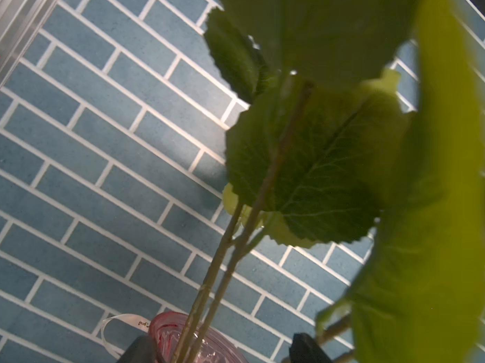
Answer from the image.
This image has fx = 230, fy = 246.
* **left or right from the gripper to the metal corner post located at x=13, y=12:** left
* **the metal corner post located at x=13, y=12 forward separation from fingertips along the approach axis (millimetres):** 260
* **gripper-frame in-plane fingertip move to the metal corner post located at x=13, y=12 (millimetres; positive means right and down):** (-231, -150)
